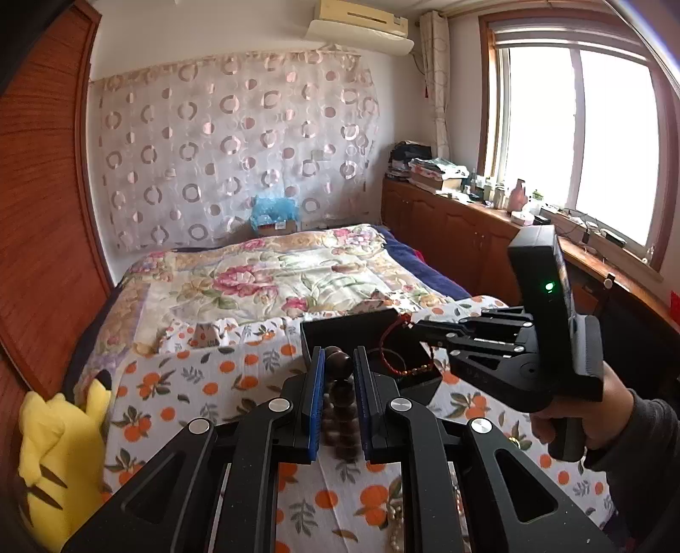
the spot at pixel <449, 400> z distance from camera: 0.28 m
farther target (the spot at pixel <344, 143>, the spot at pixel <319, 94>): The spot at pixel <344, 143>
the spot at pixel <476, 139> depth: 1.56 m
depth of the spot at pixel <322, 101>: 1.63 m
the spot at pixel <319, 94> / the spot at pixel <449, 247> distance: 1.50 m
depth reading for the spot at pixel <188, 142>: 1.43 m
